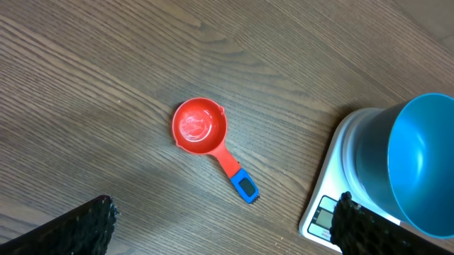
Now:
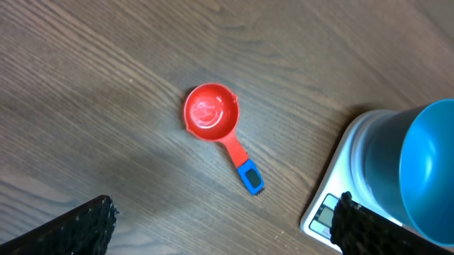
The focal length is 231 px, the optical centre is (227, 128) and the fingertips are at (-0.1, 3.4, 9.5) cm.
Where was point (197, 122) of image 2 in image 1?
[186, 136]
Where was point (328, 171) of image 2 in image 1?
[322, 173]
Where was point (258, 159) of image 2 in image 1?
[251, 167]
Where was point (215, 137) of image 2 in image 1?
[205, 150]
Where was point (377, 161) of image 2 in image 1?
[367, 158]
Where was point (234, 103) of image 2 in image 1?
[222, 114]
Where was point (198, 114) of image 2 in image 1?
[187, 129]
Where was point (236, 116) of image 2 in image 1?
[224, 128]
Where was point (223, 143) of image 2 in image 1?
[214, 155]
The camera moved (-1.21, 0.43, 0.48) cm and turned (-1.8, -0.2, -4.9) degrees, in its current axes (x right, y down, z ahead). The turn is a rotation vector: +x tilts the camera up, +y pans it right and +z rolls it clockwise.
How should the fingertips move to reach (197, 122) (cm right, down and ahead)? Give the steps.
Same point in image 1: (186, 136)
Lens distortion: small
Corrected for the turn = (186, 136) rotated by (1.8, 0.2, 4.9) degrees = (187, 125)
Shift in x = 187 - 197 = -10 px
Pixels from centre = 187 - 227 = -40 px
Depth = (focal length * move right - pixels from centre * move ahead) / shift = (231 * (-1.21) - (-40) * 0.48) / (-10) = (-279.51 - (-19.2)) / (-10) = -260.31 / (-10) = 26.0 cm
Right of the camera = (x - centre x) * depth / focal length = (197 - 227) * 26.0 / 231 = -3.4 cm
Down from the camera = (y - centre y) * depth / focal length = (122 - 128) * 26.0 / 231 = -0.7 cm
Offset = (right, down, depth) - fingertips = (-3.4, -0.7, 26.0) - (-0.1, 3.4, 9.5) = (-3.3, -4.1, 16.5) cm
Between the fingers? no
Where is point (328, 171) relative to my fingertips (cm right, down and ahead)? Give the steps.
Same point in image 1: (322, 173)
Lens distortion: small
Corrected for the turn = (322, 173) rotated by (1.8, 0.2, 4.9) degrees = (318, 174)
Shift in x = 318 - 328 = -10 px
Pixels from centre = 318 - 227 = 91 px
Depth = (focal length * move right - pixels from centre * move ahead) / shift = (231 * (-1.21) - 91 * 0.48) / (-10) = (-279.51 - 43.68) / (-10) = -323.19 / (-10) = 32.3 cm
Right of the camera: about 14.3 cm
Down from the camera: about 6.2 cm
Offset = (right, down, depth) - fingertips = (14.3, 6.2, 32.3) - (-0.1, 3.4, 9.5) = (14.4, 2.8, 22.8) cm
Between the fingers? no
